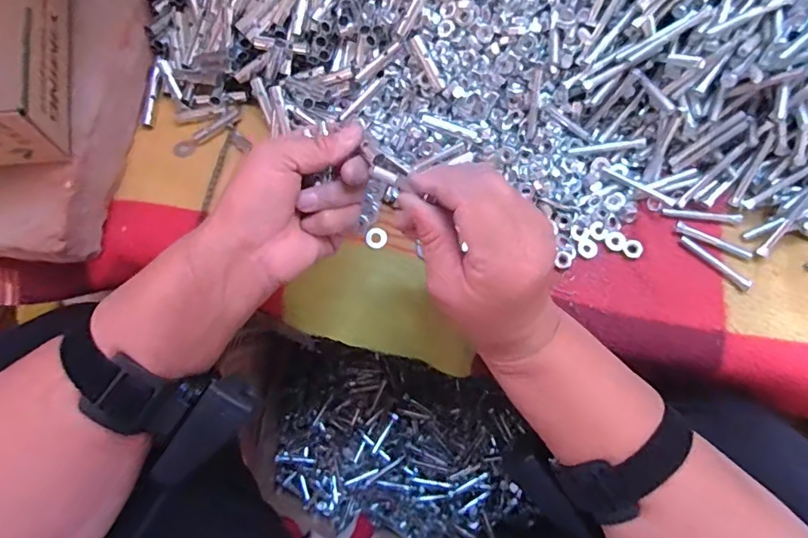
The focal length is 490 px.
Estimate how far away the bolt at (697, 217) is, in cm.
37.8
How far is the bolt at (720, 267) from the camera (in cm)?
36.8
